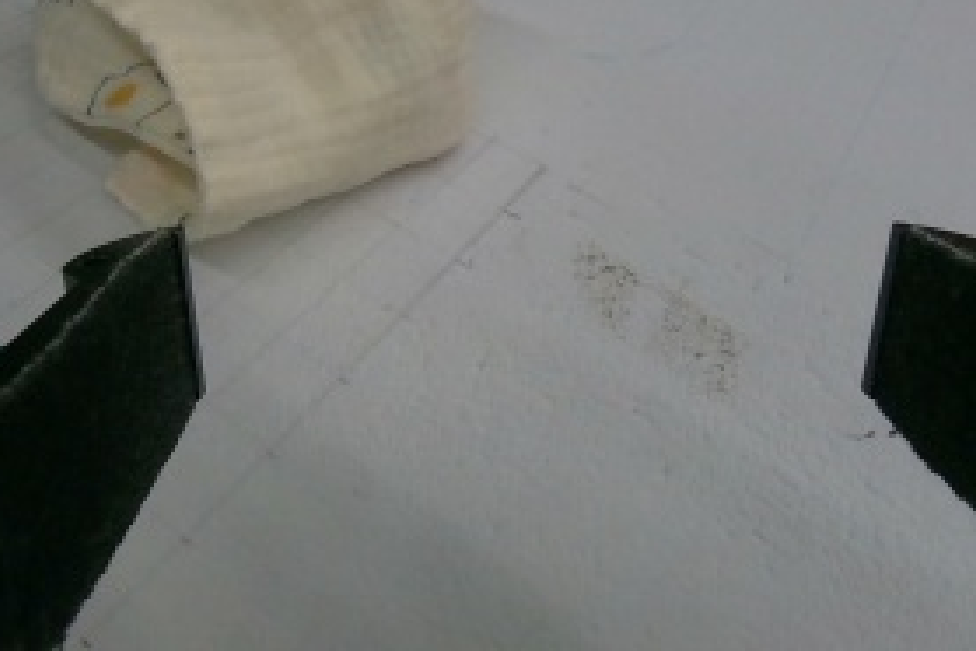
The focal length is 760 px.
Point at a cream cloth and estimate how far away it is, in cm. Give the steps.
Position in the image: (253, 19)
Endpoints: (35, 35), (465, 25)
Span in the image = sqrt((465 - 35)^2 + (35 - 25)^2) = 430 px
Actual span ≈ 12.9 cm
Distance from the camera = focal length * actual span / span in the image = 760 * 12.9 / 430 = 22.8 cm
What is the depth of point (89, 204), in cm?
21.7
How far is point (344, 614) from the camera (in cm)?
14.7
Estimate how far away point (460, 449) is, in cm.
17.2
